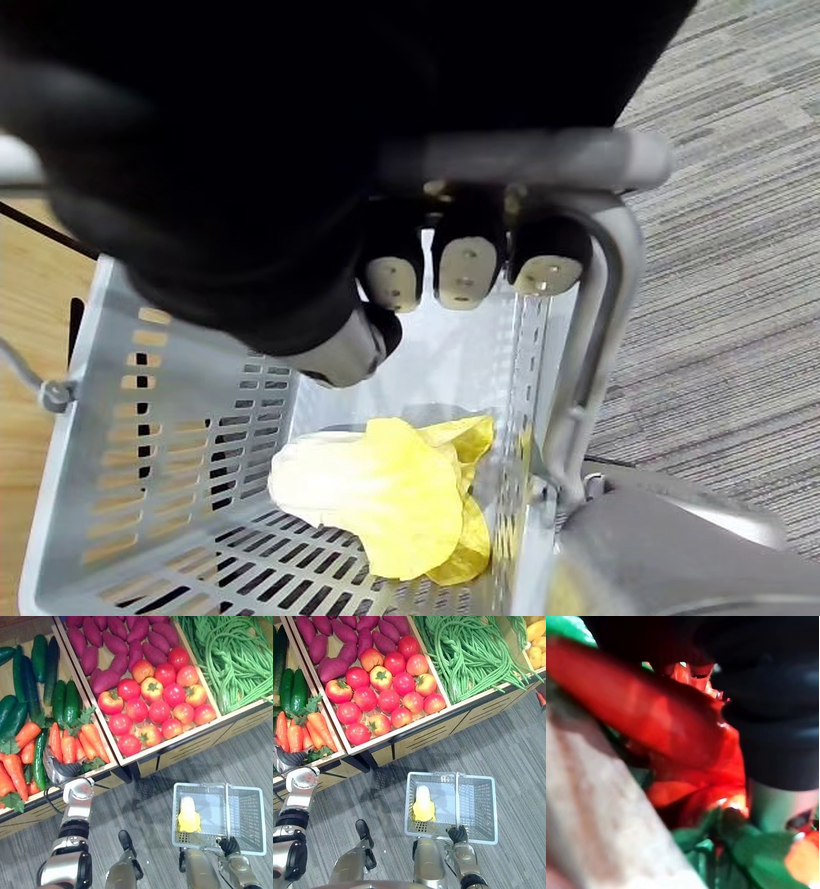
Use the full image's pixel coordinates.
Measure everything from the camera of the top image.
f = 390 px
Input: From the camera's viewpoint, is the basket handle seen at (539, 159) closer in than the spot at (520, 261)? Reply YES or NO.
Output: YES
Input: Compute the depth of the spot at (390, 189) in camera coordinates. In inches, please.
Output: 2.6 inches
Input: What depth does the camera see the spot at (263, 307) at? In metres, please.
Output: 0.067 metres
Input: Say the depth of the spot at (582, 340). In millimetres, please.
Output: 84 millimetres
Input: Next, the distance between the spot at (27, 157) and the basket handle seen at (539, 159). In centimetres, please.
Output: 8.2 centimetres
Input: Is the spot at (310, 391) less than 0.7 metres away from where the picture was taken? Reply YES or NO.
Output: YES
